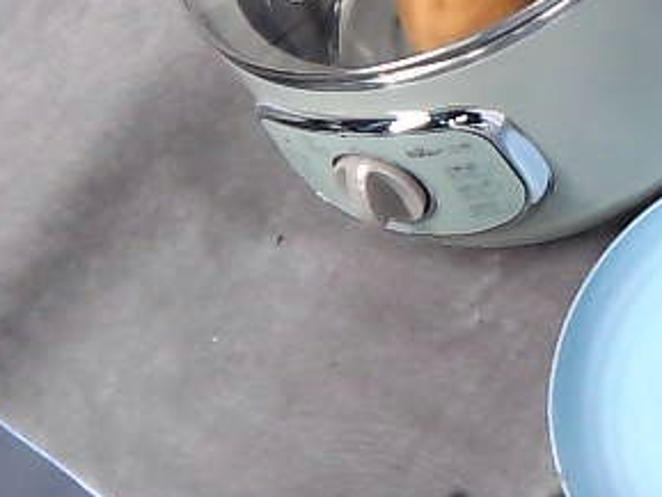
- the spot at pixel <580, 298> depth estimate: 40.7 cm
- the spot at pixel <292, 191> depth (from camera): 56.0 cm
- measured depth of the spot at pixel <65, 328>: 59.6 cm
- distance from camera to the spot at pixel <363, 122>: 38.3 cm
